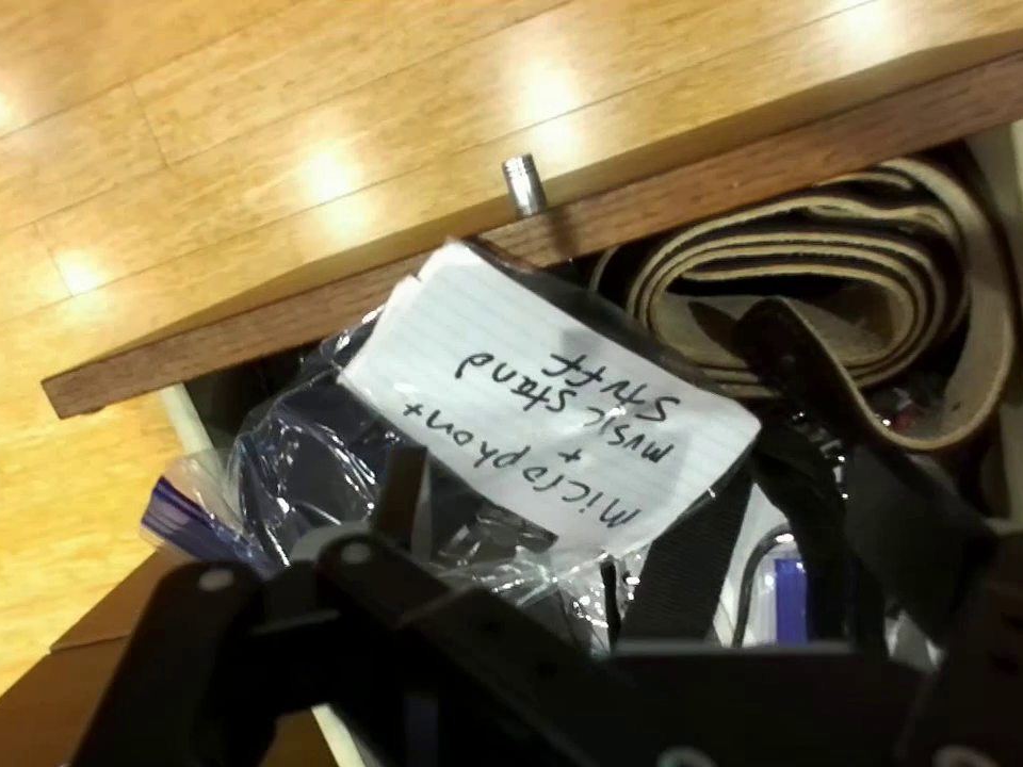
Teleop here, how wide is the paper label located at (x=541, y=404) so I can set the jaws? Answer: approx. 7.7 centimeters
